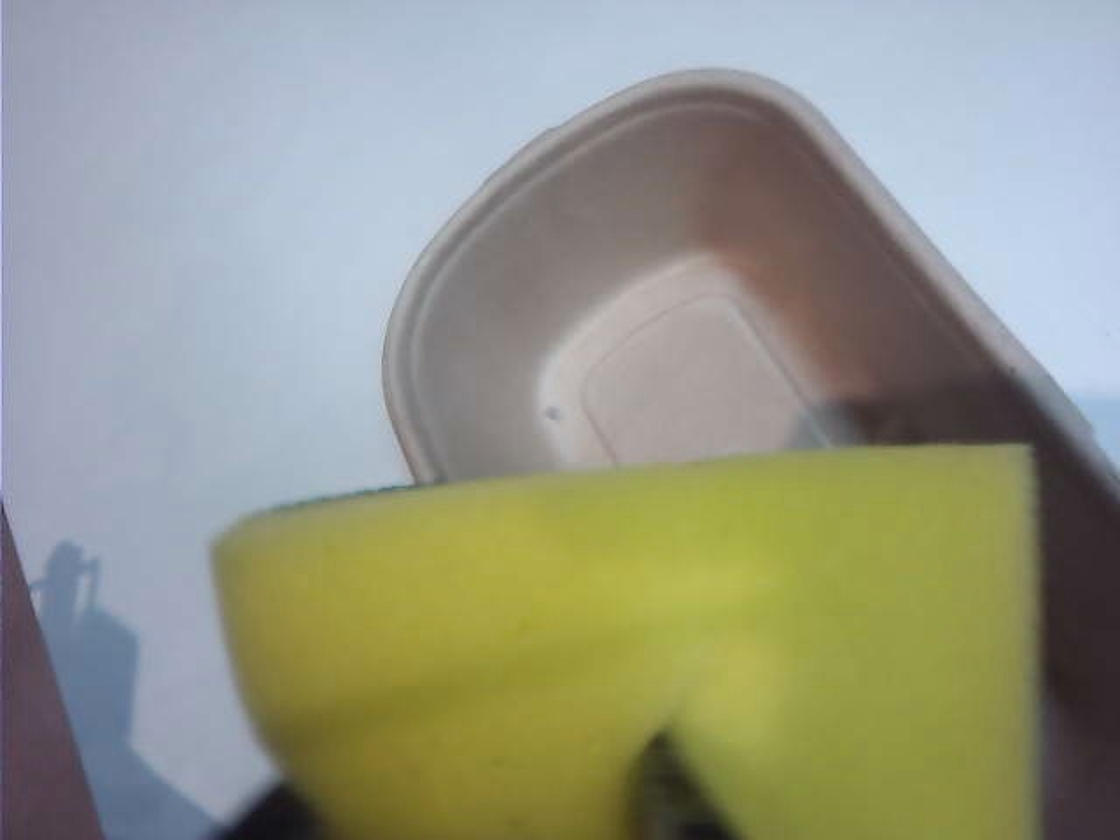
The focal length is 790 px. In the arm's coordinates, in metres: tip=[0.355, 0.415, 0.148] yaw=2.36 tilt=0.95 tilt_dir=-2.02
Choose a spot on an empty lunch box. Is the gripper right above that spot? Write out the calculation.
Empty lunch box: at (525, 228)
Going straight down, the gripper lands at: (718, 712)
Gap right in the picture ≈ -0.032 m
Gap up in the picture ≈ 0.112 m
Picture right, in the arm's axes = (cos(yaw), sin(yaw)) = (cos(2.36), sin(2.36)) = (-0.710, 0.704)
Picture up, in the arm's axes = (-sin(yaw), cos(yaw)) = (-0.704, -0.710)
Move = gap right · picture right + gap up · picture up = -0.032 · (-0.710, 0.704) + 0.112 · (-0.704, -0.710) = (-0.056, -0.102) m
Target = tip + move = (0.355, 0.415) + (-0.056, -0.102) = (0.299, 0.313) m
Length of the move = √((-0.056)² + (-0.102)²) = 0.116 m
Lined up (within 0.02 m)? 0.116 ≥ 0.02, so no
